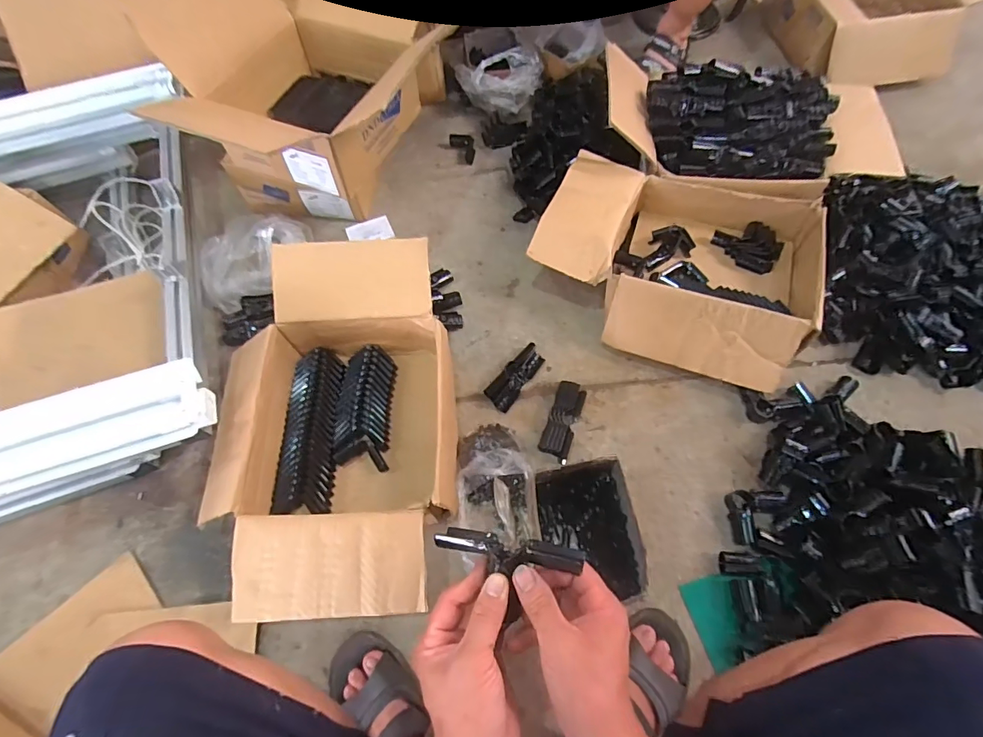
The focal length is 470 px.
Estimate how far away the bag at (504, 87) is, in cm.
114.4
